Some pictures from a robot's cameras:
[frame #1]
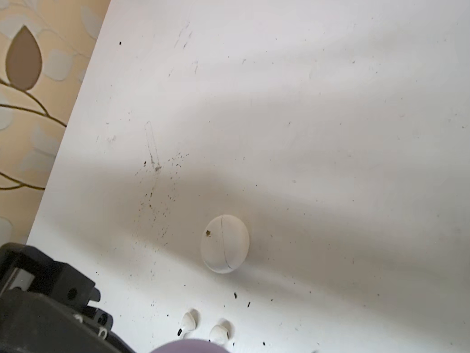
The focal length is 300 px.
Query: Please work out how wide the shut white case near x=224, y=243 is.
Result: 45 mm
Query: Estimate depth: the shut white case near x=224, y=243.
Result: 262 mm
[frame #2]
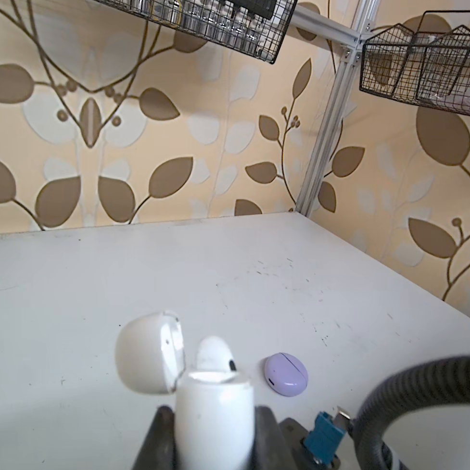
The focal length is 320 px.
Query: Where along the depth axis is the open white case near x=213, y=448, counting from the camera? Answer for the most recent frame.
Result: 73 mm
